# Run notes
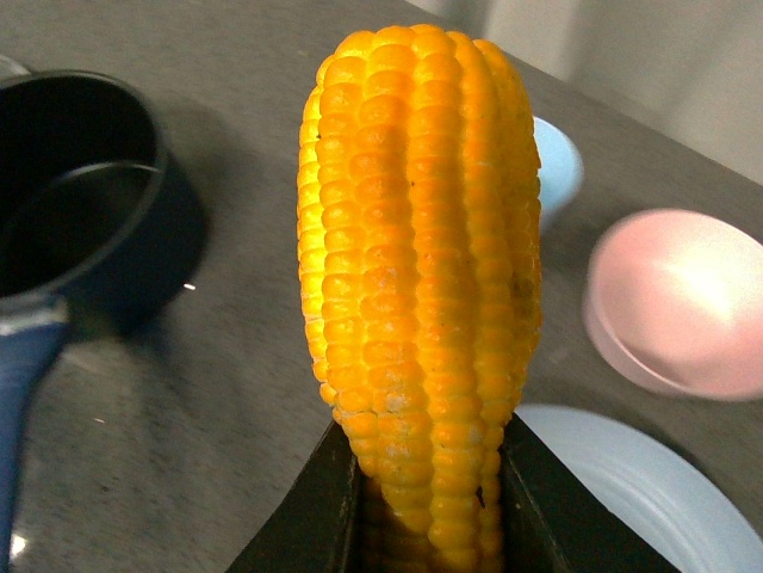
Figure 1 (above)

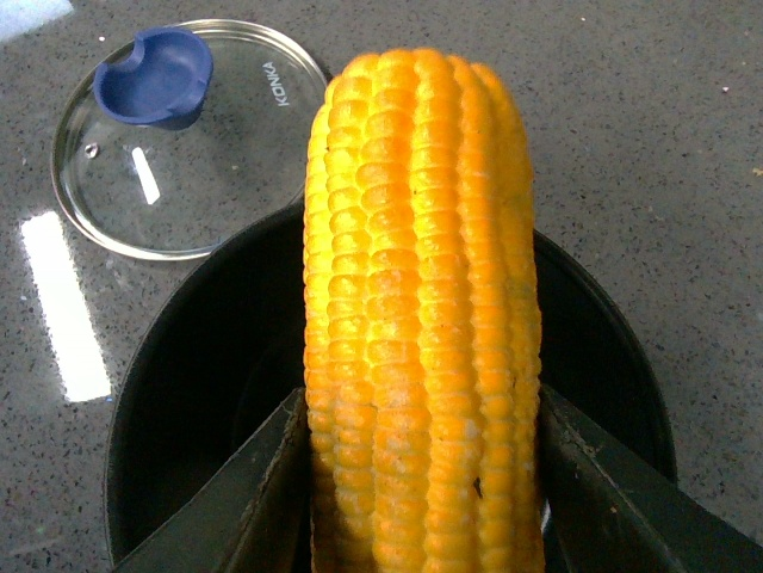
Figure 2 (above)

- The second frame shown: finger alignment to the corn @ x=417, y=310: left 0.2 centimetres and up 2.5 centimetres
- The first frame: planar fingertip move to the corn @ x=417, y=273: left 0.2 centimetres and up 3.5 centimetres
